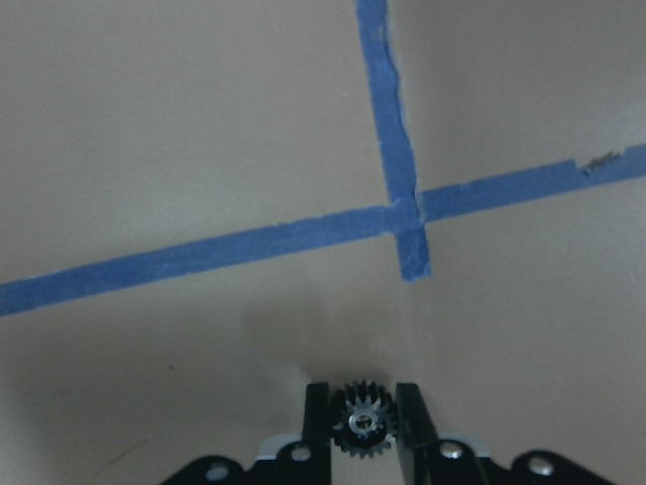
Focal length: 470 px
- Find the distance between the point at 536,165 and the camera. Round it.
- 15 centimeters.
- For this image, determine the depth of the point at 87,108. Round it.
- 14 centimeters.
- Estimate the distance that separates the point at 519,255 and the point at 23,208. Round it.
- 16 centimeters.
- Of the point at 466,428 and the point at 299,41, which has the smaller depth?
- The point at 299,41.
- distance the point at 299,41 and the point at 536,165
Round it.
- 8 centimeters.
- More than 20 centimeters between the camera and the point at 435,239? Write 1 for yes and 0 for no.
- 0
